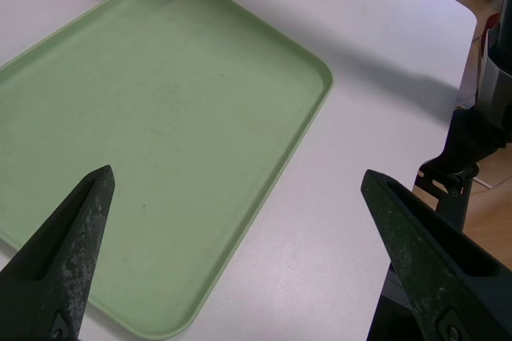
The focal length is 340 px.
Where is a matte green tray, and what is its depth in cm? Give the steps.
Pixel: (167, 91)
Edges: (20, 56), (254, 215)
Apparent size = √((254 − 20)² + (215 − 56)²) = 283 px
Real size ≈ 27.0 cm
Depth = focal length × real size / apparent size = 340 × 27.0 / 283 = 32.4 cm
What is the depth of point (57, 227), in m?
0.09
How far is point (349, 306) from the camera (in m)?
0.30
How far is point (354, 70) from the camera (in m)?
0.44
